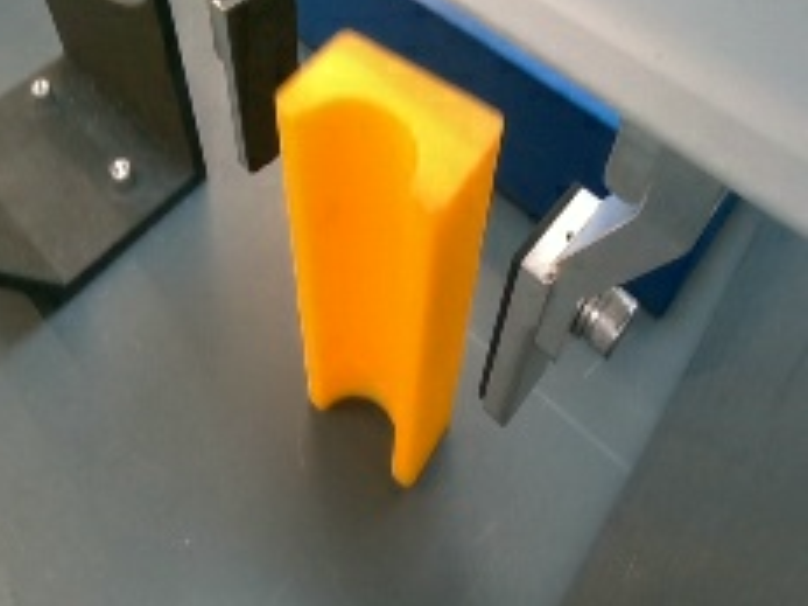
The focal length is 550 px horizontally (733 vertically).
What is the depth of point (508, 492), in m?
0.192
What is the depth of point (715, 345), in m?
0.200
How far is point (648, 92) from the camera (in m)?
0.069
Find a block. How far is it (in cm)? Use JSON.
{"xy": [386, 166], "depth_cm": 13.7}
